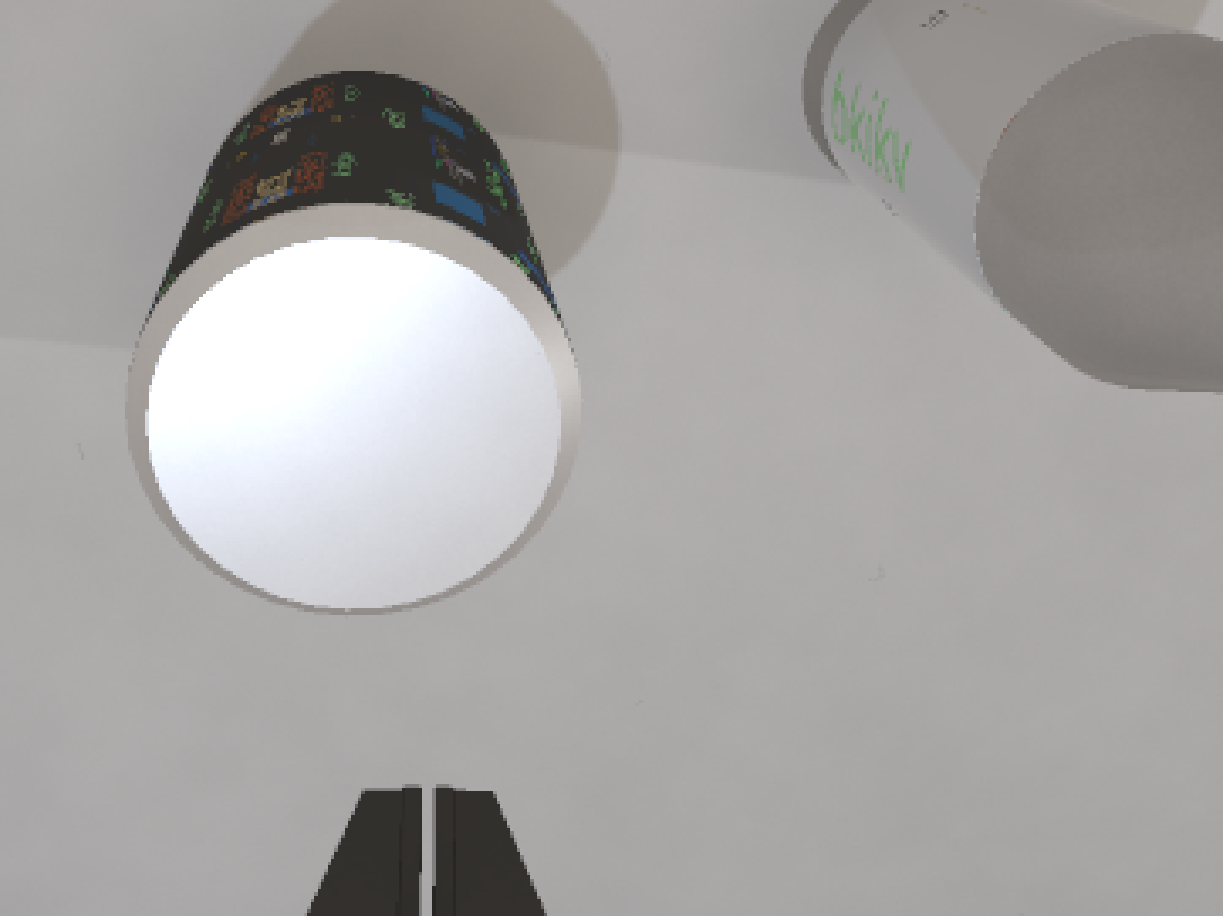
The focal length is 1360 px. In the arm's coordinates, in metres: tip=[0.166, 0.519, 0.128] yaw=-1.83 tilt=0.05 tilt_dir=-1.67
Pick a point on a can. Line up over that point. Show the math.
Can: pixel (356, 356)
Going straight down, the gripper lands at: (401, 310)
Offset right in the picture ≈ -0.006 m
Offset up in the picture ≈ -0.007 m
Picture right, in the arm's axes = (cos(yaw), sin(yaw)) = (cos(-1.83), sin(-1.83)) = (-0.256, -0.967)
Picture up, in the arm's axes = (-sin(yaw), cos(yaw)) = (0.967, -0.256)
Move = offset right × picture right + offset up × picture up = -0.006 × (-0.256, -0.967) + (-0.007) × (0.967, -0.256) = (-0.005, 0.008) m
New position = tip + move = (0.166, 0.519) + (-0.005, 0.008) = (0.161, 0.527) m
Distance to move = √((-0.005)² + 0.008²) = 0.009 m
Lined up to begin with (within 0.02 m)? 0.009 < 0.02, so yes
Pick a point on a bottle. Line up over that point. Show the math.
Bottle: pixel (1167, 207)
Going straight down, the gripper lands at: (401, 310)
Offset right in the picture ≈ 0.104 m
Offset up in the picture ≈ 0.024 m
Picture right, in the arm's axes = (cos(yaw), sin(yaw)) = (cos(-1.83), sin(-1.83)) = (-0.256, -0.967)
Picture up, in the arm's axes = (-sin(yaw), cos(yaw)) = (0.967, -0.256)
Move = offset right × picture right + offset up × picture up = 0.104 × (-0.256, -0.967) + 0.024 × (0.967, -0.256) = (-0.003, -0.107) m
New position = tip + move = (0.166, 0.519) + (-0.003, -0.107) = (0.163, 0.412) m
Distance to move = √((-0.003)² + (-0.107)²) = 0.107 m
Lined up to begin with (within 0.02 m)? 0.107 ≥ 0.02, so no
